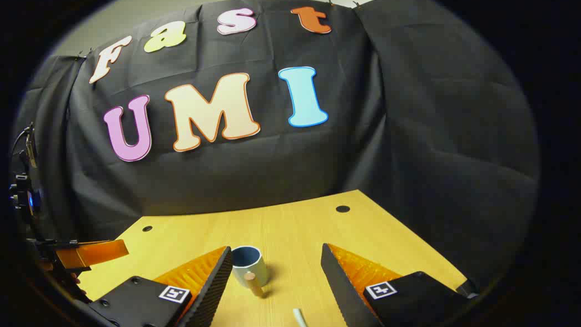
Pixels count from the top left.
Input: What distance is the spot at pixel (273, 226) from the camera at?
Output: 58 cm
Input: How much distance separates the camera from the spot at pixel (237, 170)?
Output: 71 cm
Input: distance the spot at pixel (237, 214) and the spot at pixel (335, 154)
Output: 51 cm
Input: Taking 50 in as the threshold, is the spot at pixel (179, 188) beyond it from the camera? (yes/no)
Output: no
